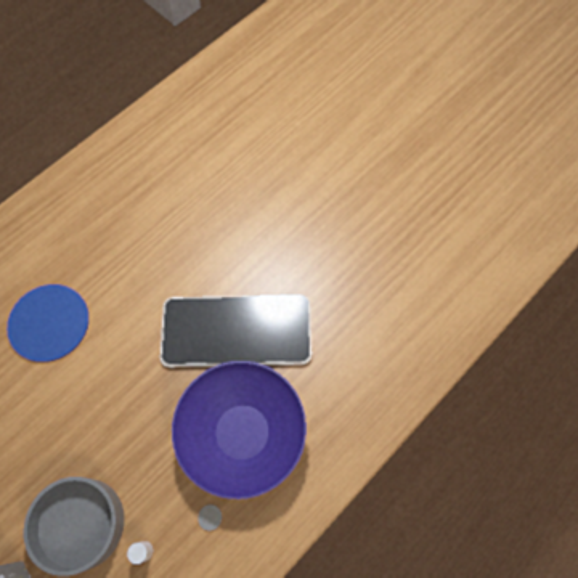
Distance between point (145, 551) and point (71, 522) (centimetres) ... 8.1 centimeters
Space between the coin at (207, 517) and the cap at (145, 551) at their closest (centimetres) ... 4.7 centimeters
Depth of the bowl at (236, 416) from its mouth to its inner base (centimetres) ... 3.8 centimeters
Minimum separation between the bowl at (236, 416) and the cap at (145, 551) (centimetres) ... 7.1 centimeters
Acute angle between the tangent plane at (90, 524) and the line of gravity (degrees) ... 90 degrees
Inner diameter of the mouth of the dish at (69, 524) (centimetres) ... 7.6 centimeters
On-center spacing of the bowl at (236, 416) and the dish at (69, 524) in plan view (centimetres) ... 17.3 centimeters
